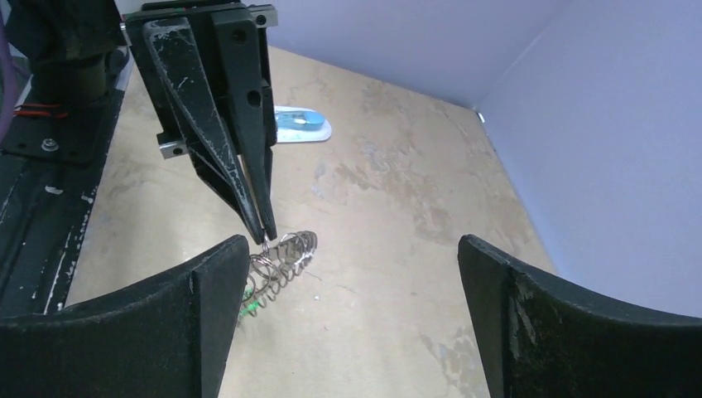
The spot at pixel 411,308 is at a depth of 46.1 cm.
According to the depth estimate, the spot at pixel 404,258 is 50.4 cm from the camera.
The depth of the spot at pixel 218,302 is 11.7 cm.
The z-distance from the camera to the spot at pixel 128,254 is 34.7 cm.
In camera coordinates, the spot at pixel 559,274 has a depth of 65.6 cm.
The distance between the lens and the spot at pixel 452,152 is 72.6 cm.
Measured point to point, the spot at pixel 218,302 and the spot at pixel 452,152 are 66.7 cm apart.
